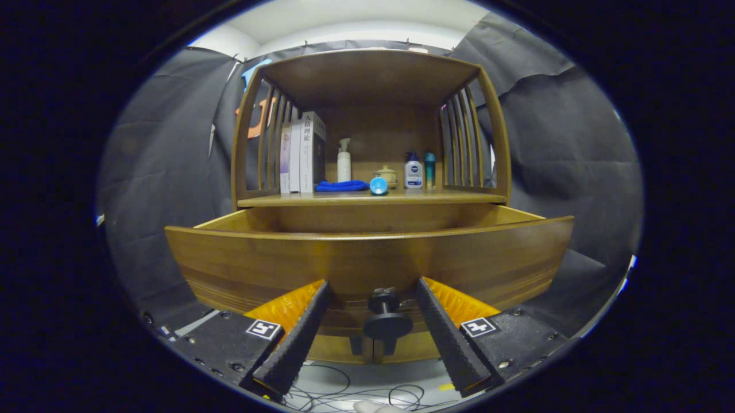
Out of the wooden drawer at (367, 261) and the black round knob at (387, 321), which is closer in? Return JSON.
Answer:
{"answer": "black round knob"}
Give an estimate of the distance between pixel (304, 311) and the white pump bottle at (344, 162). Use centimeters. Round it. Return JSON.
Answer:
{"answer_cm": 54}
How far away from the viewer does the countertop stand upright books at (302, 153) sit in centimeters? Round it. Return JSON.
Answer:
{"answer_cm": 46}
Compute the norm of the vector from the wooden drawer at (367, 261) to the countertop stand upright books at (302, 153). Use centimeters. Round it. Return JSON.
Answer:
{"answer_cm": 43}
